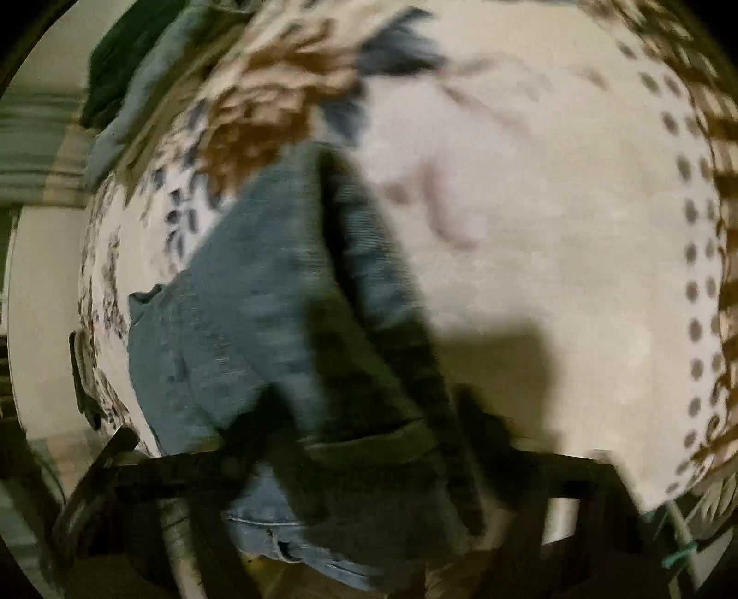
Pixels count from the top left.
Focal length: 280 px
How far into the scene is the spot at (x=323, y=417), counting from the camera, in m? 0.100m
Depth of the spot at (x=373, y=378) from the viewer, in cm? 9.9cm
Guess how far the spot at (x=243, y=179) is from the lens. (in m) 0.144m
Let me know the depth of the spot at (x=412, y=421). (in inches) 3.8in
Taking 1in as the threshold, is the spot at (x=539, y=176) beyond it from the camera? Yes
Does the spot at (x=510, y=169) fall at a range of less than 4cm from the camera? No
